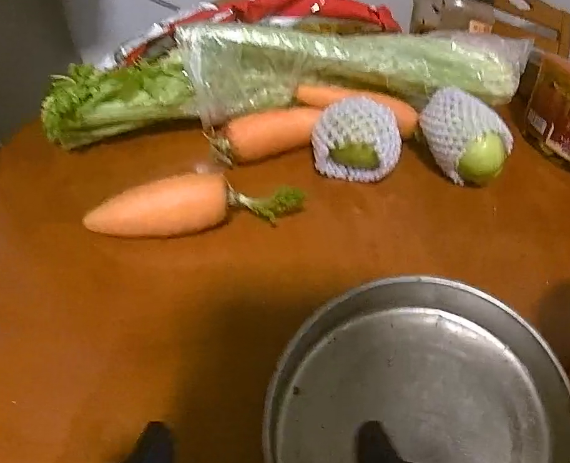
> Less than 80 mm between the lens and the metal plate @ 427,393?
No.
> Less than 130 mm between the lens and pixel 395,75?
No.
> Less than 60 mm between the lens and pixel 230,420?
No.
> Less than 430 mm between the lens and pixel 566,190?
Yes.
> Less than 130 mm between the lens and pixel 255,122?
No.
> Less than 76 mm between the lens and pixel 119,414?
No.
